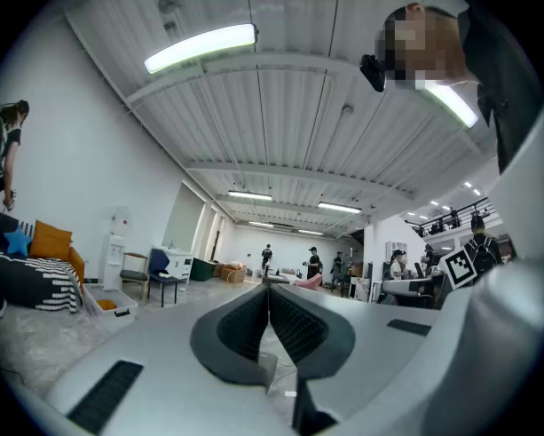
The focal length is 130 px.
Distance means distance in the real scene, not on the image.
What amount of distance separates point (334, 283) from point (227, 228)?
480.9 centimetres

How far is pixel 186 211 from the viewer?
3.415 m

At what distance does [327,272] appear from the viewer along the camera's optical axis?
4930 millimetres

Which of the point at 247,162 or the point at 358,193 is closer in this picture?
the point at 247,162

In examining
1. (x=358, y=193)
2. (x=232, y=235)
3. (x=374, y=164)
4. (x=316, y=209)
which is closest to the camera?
(x=374, y=164)

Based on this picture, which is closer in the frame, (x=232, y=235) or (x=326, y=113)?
(x=326, y=113)

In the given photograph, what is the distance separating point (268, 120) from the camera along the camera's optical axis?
5.426 ft

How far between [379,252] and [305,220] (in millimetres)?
2802

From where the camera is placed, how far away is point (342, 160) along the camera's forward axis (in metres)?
2.145

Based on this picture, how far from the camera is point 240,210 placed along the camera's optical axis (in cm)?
512.8

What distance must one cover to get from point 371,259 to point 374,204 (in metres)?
1.940

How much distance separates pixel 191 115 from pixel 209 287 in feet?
12.394

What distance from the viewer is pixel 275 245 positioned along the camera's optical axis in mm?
5139

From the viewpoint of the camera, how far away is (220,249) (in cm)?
483.4

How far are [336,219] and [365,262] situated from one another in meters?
1.883

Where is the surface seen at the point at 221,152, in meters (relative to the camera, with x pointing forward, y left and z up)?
(2.422, 1.005, 1.324)

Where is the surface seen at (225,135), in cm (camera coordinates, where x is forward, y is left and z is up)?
(187.6, 72.8, 132.9)

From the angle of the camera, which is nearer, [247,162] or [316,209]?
[247,162]

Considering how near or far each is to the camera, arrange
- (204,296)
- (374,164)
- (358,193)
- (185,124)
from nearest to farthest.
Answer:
(185,124), (374,164), (204,296), (358,193)

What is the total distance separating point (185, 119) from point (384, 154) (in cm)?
334.6

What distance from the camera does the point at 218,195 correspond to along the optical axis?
4.457m

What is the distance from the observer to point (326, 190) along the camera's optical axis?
320.7 cm

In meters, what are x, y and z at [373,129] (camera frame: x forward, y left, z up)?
(1.422, -1.422, 1.240)
